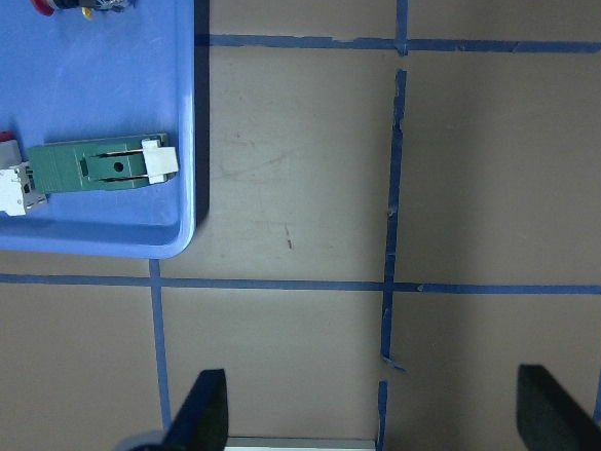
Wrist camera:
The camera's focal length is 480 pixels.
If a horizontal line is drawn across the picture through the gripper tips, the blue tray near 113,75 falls above it.
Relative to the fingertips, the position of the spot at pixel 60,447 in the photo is lower.
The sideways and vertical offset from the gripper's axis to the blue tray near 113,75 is 21.5 centimetres to the left and 14.5 centimetres up.
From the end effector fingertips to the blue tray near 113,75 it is 39.3 centimetres.
